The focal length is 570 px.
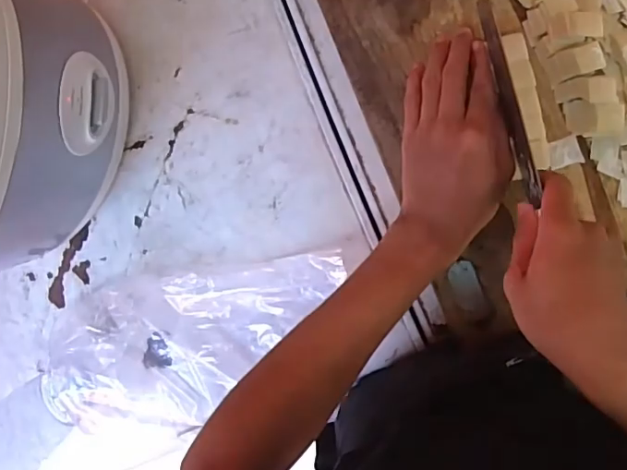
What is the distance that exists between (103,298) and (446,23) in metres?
0.41

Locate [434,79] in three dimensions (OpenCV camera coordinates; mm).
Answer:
(84, -117, 408)

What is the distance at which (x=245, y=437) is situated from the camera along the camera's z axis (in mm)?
359

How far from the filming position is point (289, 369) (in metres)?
0.38

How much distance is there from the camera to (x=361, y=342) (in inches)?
15.37

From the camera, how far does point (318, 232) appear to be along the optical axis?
0.51 meters

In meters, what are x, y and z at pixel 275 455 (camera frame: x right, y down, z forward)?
(-0.030, 0.143, 0.359)

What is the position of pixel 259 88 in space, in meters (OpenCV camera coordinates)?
(-0.054, -0.132, 0.506)

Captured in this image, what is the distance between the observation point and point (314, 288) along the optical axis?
0.51 metres

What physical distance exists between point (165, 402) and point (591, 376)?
0.43 meters

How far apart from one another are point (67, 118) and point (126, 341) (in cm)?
24.7

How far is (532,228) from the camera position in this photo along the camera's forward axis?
1.103ft

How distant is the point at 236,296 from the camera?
0.52m

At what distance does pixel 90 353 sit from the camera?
557 mm

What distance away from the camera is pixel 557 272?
0.30 m
